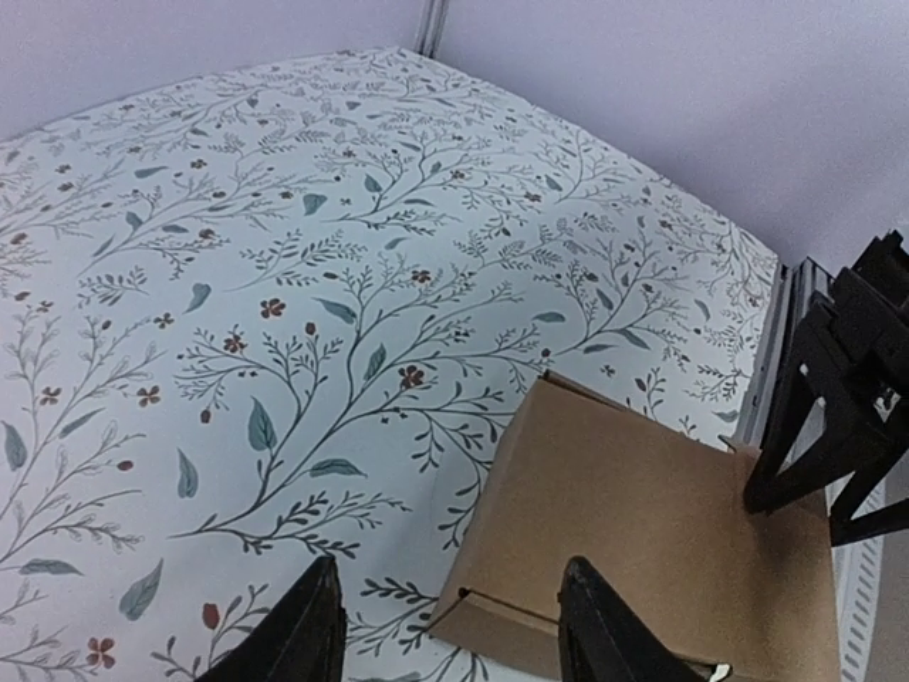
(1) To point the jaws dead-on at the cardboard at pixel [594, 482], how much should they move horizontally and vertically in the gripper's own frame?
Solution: The gripper should go 2.1 inches right and 1.5 inches down.
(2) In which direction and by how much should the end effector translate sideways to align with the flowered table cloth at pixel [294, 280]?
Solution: 4.0 inches left.
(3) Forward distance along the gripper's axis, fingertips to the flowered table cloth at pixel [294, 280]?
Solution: Roughly 9.0 inches ahead of the tips.
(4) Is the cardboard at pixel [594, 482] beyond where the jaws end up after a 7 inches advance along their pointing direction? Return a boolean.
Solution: false
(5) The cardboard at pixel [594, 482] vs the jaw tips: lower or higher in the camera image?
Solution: The cardboard at pixel [594, 482] is higher in the camera image.
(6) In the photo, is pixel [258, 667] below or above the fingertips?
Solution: Pixel [258, 667] appears below the fingertips in the photo.
